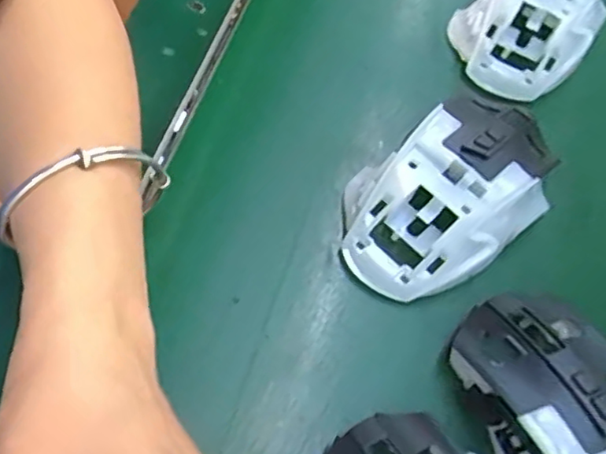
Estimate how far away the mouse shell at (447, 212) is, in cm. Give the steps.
Endpoints: (355, 277), (536, 122)
Physical span ≈ 10.5 cm
Span in the image = √((536 - 355)² + (277 - 122)²) = 238 px
Focal length ≈ 620 px
Distance from the camera = focal length · physical span / span in the image = 620 · 10.5 / 238 = 27.4 cm
